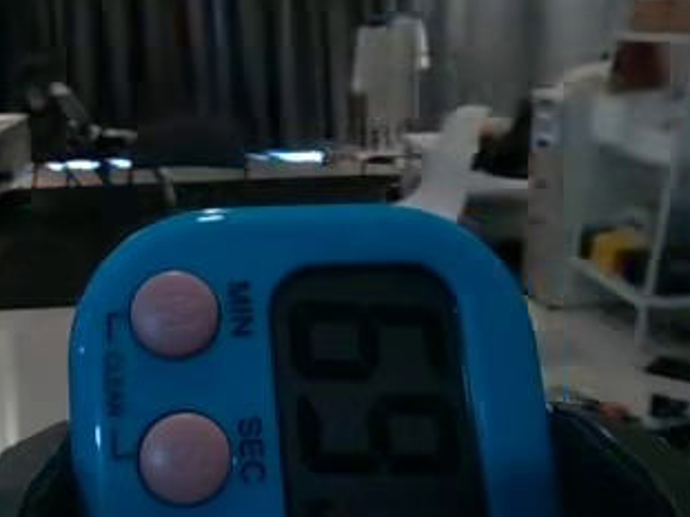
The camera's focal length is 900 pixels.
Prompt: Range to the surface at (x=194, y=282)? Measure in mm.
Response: Roughly 95 millimetres from the viewpoint.

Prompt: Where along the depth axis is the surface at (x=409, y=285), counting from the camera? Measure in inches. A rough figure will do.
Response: 4 inches.

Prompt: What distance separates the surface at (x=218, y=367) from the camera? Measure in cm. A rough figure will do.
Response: Its depth is about 9 centimetres.

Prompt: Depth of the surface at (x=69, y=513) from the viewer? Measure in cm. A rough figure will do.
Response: Close to 9 centimetres.

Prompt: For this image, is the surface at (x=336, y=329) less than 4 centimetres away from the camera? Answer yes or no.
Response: no

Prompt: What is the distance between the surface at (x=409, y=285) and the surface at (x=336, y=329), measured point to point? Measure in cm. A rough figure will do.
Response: I'd say 1 centimetre.

